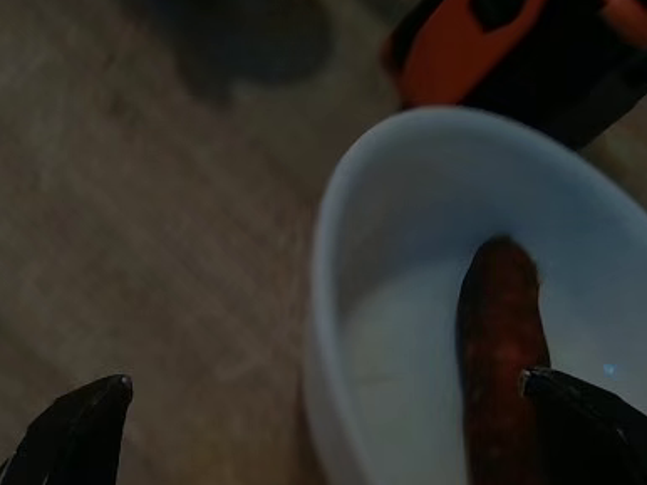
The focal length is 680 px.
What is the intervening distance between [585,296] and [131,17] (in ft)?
0.573

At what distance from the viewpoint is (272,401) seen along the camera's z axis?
17.2 cm

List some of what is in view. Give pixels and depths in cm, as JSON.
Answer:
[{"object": "brown sausage", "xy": [507, 437], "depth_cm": 17.7}, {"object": "round white ceramic bowl", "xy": [403, 437], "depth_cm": 18.1}]

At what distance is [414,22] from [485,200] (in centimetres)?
9.5

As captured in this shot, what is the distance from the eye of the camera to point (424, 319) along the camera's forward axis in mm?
207

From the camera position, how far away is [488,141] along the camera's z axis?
8.20 inches

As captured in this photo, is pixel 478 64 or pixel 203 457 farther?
pixel 478 64

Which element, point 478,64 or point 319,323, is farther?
point 478,64

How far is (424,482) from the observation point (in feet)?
0.581

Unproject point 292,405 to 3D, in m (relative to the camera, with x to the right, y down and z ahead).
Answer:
(-0.008, 0.042, 0.174)

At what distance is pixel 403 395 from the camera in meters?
0.188

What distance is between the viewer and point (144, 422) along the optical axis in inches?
5.95

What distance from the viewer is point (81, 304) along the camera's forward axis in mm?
159

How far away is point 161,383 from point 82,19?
121 millimetres

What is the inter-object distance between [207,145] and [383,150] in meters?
0.060

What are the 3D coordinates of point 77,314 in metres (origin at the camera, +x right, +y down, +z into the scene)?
(-0.059, 0.017, 0.157)

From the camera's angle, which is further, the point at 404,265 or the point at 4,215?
the point at 404,265

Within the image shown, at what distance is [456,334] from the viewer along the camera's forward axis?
0.210 meters
